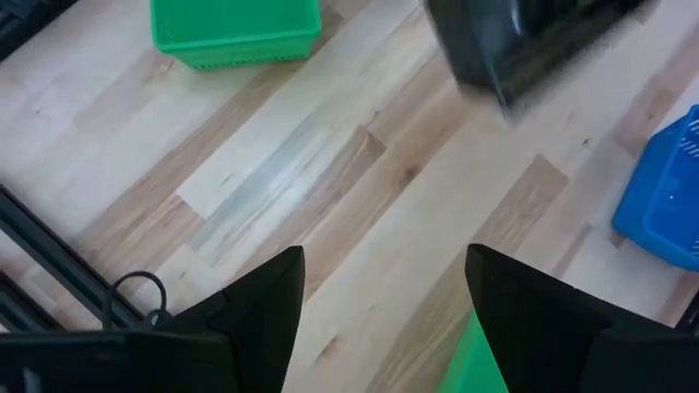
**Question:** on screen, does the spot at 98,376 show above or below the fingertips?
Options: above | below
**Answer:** below

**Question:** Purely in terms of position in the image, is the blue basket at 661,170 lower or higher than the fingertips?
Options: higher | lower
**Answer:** higher

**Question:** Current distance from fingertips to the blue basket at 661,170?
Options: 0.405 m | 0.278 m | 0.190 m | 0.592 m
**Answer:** 0.405 m

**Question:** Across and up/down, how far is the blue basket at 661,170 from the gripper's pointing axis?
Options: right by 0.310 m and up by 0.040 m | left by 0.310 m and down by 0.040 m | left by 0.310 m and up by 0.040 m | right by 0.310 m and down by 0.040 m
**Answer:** right by 0.310 m and down by 0.040 m

